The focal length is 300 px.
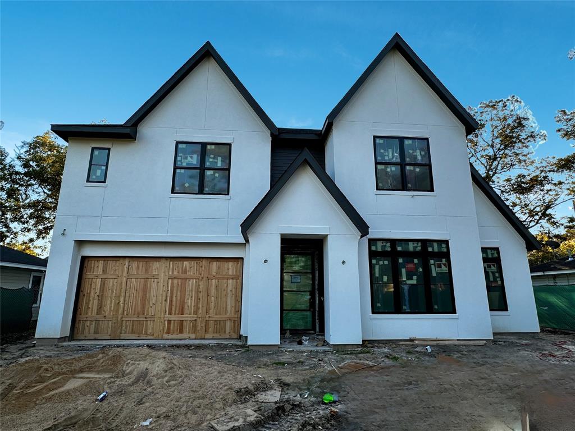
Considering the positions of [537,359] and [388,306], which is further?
[388,306]

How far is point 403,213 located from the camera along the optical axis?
8.93 m

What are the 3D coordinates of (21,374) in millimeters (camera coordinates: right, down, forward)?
(-4426, 2640, 5027)

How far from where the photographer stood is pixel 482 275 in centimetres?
856

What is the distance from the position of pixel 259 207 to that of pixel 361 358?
418 centimetres

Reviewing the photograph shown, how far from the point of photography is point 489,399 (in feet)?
14.0

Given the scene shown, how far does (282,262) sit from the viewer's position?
30.2 feet

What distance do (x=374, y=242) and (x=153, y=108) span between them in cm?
786

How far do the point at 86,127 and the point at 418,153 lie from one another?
10088 millimetres

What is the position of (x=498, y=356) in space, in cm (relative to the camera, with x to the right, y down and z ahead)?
(469, 313, 670)

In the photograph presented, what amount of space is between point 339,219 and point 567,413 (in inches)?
208

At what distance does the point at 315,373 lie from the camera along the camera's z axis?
5449 mm

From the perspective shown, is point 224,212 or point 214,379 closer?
point 214,379

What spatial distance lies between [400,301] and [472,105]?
19.1 metres

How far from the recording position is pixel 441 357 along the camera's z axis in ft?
21.5

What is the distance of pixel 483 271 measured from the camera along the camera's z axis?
8.64 meters

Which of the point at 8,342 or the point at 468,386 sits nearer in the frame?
the point at 468,386

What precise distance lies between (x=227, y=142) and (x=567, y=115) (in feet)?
68.7

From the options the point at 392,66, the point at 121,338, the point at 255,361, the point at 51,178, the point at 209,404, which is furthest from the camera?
the point at 51,178

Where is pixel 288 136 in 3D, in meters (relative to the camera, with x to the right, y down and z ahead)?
(0.05, -2.63, 10.01)

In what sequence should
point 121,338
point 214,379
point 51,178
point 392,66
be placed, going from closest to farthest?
1. point 214,379
2. point 121,338
3. point 392,66
4. point 51,178

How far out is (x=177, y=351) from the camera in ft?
23.3

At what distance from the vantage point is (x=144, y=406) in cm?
386
